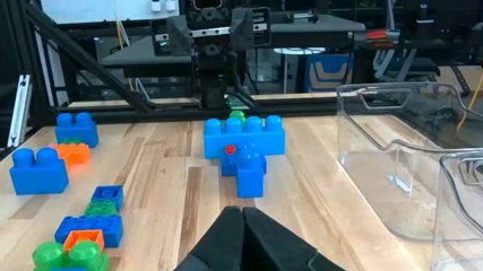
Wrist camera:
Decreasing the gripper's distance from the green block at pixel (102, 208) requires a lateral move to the left.
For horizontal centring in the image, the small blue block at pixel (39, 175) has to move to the right.
